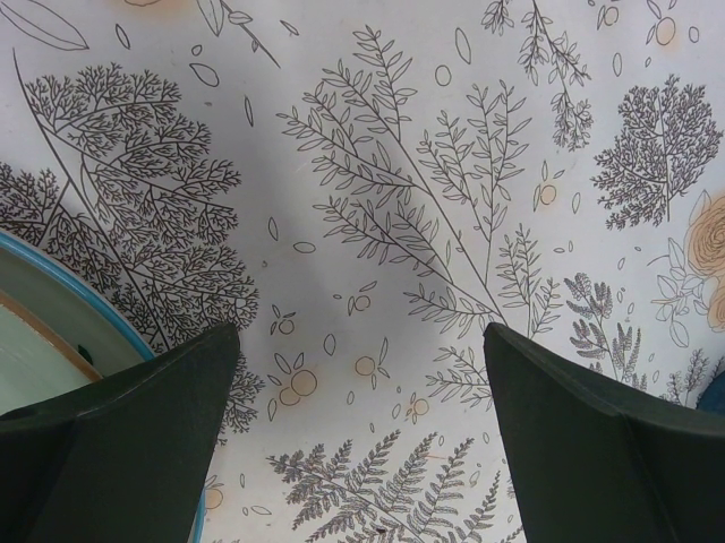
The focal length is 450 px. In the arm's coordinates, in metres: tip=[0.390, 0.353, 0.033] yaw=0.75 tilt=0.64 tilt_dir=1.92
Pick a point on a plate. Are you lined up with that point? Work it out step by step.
Plate: at (36, 279)
Spot straight below the gripper: (347, 317)
Gap right in the picture ≈ -0.091 m
Gap up in the picture ≈ 0.026 m
Picture right, in the arm's axes = (cos(yaw), sin(yaw)) = (cos(0.75), sin(0.75)) = (0.732, 0.682)
Picture up, in the arm's axes = (-sin(yaw), cos(yaw)) = (-0.682, 0.732)
Move = gap right * picture right + gap up * picture up = -0.091 * (0.732, 0.682) + 0.026 * (-0.682, 0.732) = (-0.084, -0.043) m
New position = tip + move = (0.390, 0.353) + (-0.084, -0.043) = (0.306, 0.310) m
Distance to move = sqrt((-0.084)^2 + (-0.043)^2) = 0.094 m
Lined up (within 0.02 m)? 0.094 >= 0.02, so no
